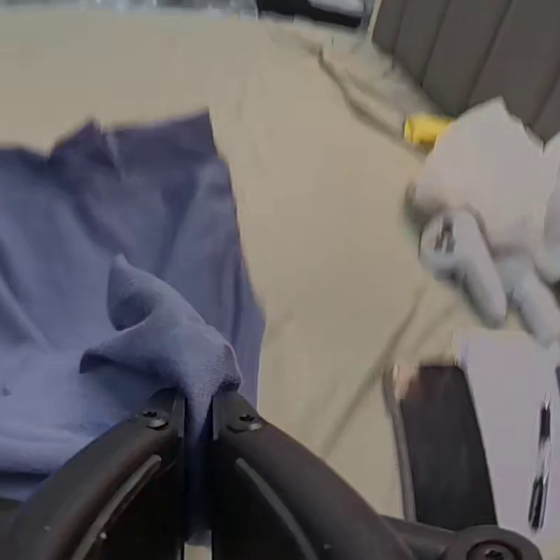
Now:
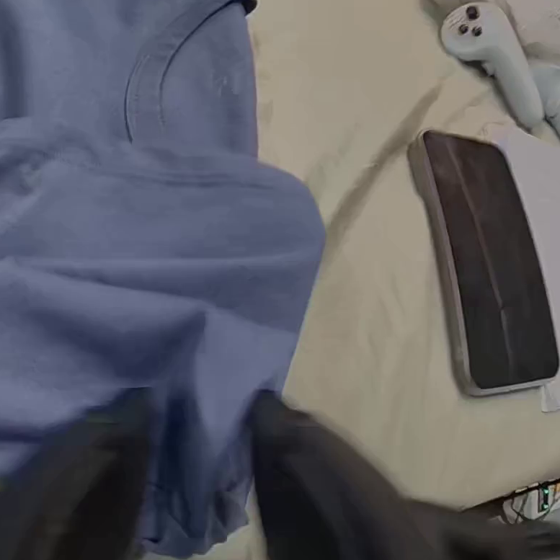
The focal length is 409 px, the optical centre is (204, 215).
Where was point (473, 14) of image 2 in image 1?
[447, 228]
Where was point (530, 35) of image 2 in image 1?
[498, 238]
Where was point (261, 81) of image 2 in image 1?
[269, 339]
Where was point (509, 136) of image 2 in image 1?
[471, 343]
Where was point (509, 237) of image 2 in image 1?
[460, 440]
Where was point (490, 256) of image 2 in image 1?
[441, 460]
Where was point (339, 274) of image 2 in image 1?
hidden
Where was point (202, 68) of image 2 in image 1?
[224, 336]
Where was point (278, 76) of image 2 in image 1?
[281, 333]
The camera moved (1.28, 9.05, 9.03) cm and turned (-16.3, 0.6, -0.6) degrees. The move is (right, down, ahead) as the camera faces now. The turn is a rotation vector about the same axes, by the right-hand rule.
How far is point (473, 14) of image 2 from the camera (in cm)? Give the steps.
Match in image 1: (447, 228)
Lens distortion: too large to triangulate
Depth by eye ≈ 29.3 cm
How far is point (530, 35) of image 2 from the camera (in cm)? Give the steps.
Match in image 1: (498, 238)
Lens distortion: too large to triangulate
Depth by eye ≈ 27.7 cm
